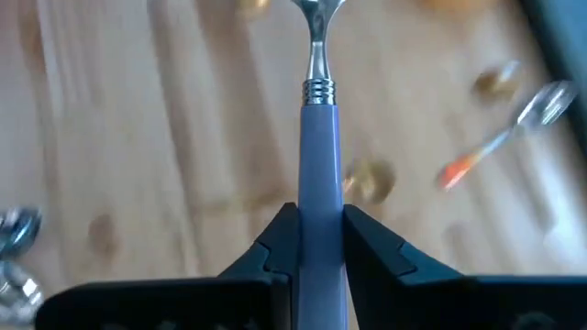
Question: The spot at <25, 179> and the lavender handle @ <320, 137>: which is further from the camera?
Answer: spot at <25, 179>

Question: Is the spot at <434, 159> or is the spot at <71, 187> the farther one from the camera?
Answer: spot at <434, 159>

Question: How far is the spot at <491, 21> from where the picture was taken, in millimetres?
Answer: 337

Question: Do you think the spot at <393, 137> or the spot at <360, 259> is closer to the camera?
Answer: spot at <360, 259>

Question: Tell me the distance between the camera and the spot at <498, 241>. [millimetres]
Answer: 287

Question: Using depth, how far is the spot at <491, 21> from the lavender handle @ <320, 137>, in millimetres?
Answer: 356

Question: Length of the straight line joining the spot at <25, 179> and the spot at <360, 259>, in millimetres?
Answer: 273

